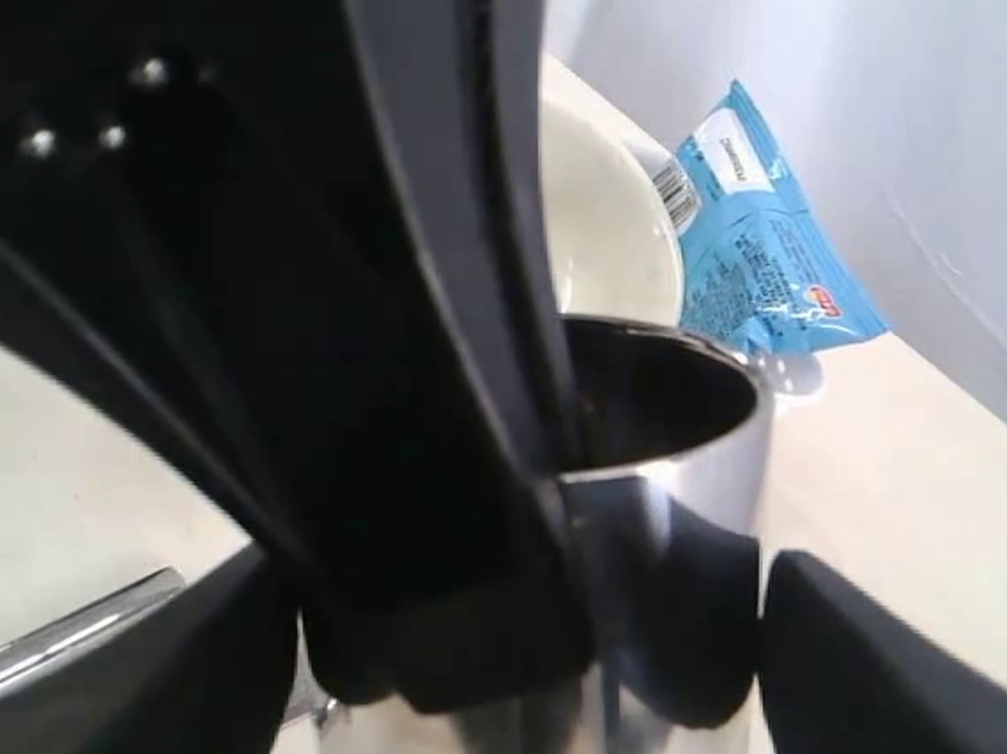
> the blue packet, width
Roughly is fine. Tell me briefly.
Looks like 49 mm.
